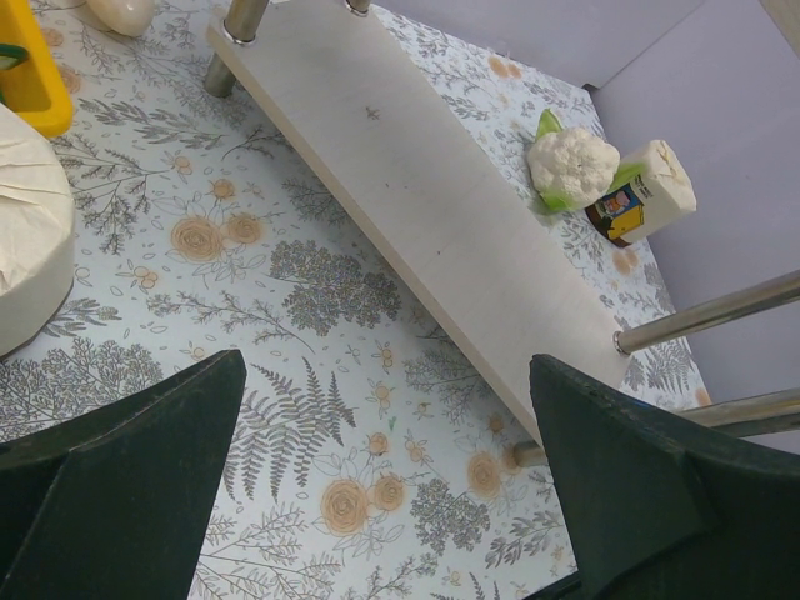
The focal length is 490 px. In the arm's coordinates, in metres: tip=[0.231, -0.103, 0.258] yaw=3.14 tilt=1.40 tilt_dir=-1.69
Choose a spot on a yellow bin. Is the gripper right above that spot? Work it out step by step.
Yellow bin: pixel (34, 90)
Going straight down, the gripper lands at: (193, 470)
Gap right in the picture ≈ -0.152 m
Gap up in the picture ≈ 0.214 m
Picture right, in the arm's axes = (cos(yaw), sin(yaw)) = (cos(3.14), sin(3.14)) = (-1.000, 0.002)
Picture up, in the arm's axes = (-sin(yaw), cos(yaw)) = (-0.002, -1.000)
Move = gap right × picture right + gap up × picture up = -0.152 × (-1.000, 0.002) + 0.214 × (-0.002, -1.000) = (0.152, -0.214) m
Target = tip + move = (0.231, -0.103) + (0.152, -0.214) = (0.383, -0.317) m
Length of the move = √(0.152² + (-0.214)²) = 0.262 m
Lined up (within 0.02 m)? 0.262 ≥ 0.02, so no
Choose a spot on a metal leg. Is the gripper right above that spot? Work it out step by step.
Metal leg: pixel (776, 293)
Going straight down, the gripper lands at: (193, 470)
Gap right in the picture ≈ 0.396 m
Gap up in the picture ≈ 0.148 m
Picture right, in the arm's axes = (cos(yaw), sin(yaw)) = (cos(3.14), sin(3.14)) = (-1.000, 0.002)
Picture up, in the arm's axes = (-sin(yaw), cos(yaw)) = (-0.002, -1.000)
Move = gap right × picture right + gap up × picture up = 0.396 × (-1.000, 0.002) + 0.148 × (-0.002, -1.000) = (-0.396, -0.147) m
Target = tip + move = (0.231, -0.103) + (-0.396, -0.147) = (-0.165, -0.250) m
Length of the move = √((-0.396)² + (-0.147)²) = 0.422 m
Lined up (within 0.02 m)? 0.422 ≥ 0.02, so no
